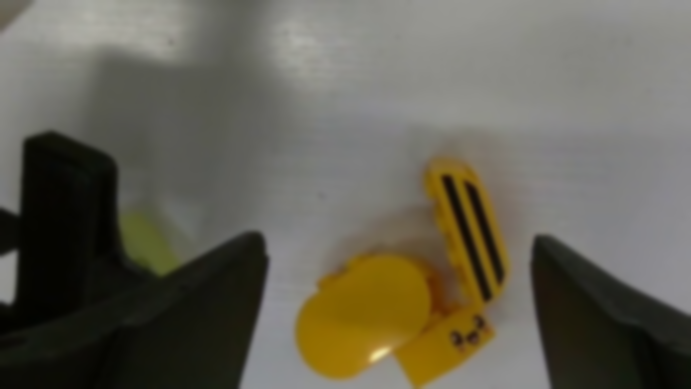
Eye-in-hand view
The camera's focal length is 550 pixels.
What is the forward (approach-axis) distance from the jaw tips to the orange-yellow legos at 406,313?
2.3 centimeters
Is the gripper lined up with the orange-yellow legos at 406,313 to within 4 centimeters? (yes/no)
No
